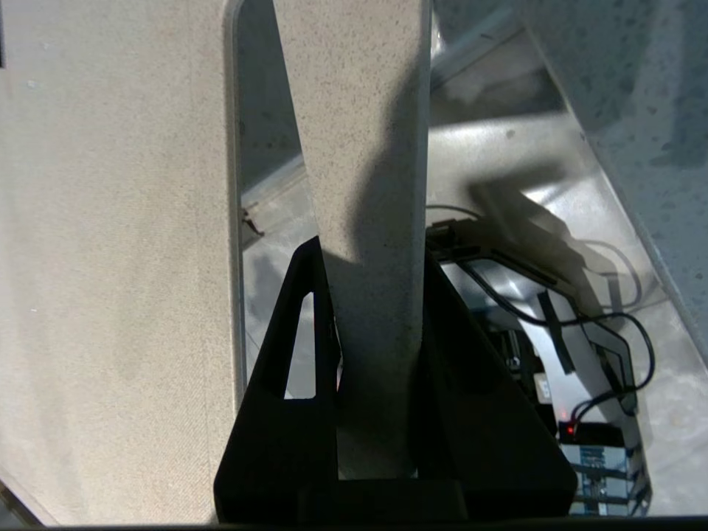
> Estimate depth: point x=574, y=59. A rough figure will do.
around 6 inches
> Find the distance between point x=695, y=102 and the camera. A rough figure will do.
around 6 inches
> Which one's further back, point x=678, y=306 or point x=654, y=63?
point x=678, y=306
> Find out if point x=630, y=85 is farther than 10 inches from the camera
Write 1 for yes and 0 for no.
0
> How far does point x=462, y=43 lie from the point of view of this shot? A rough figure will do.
around 6 inches
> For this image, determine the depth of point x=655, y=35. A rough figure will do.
around 6 inches
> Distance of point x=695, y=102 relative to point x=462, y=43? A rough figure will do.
around 3 inches
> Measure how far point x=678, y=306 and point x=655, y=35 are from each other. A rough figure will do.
around 4 inches
